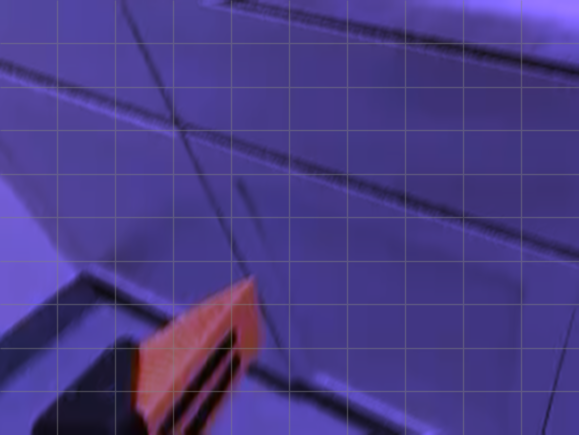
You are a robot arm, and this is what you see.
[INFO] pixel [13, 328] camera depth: 127.0 centimeters
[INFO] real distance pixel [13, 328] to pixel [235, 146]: 89.5 centimeters
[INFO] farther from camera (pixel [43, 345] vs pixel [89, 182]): Pixel [43, 345]
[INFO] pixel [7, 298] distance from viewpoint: 129.7 centimeters
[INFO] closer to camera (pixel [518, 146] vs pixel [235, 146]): Pixel [518, 146]
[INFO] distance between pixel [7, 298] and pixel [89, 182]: 51.8 centimeters
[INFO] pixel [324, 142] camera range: 46.7 centimeters
